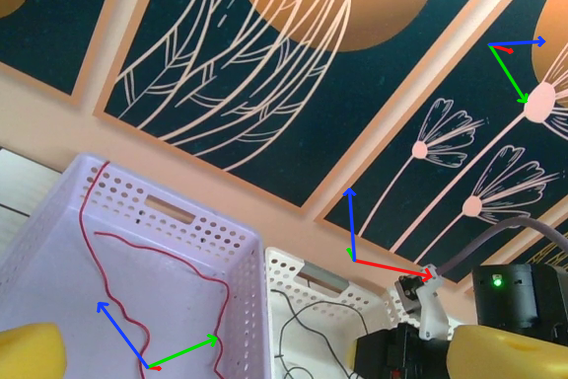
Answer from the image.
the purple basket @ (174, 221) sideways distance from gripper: Left by 10.4 cm
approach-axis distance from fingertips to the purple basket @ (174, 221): 37.9 cm
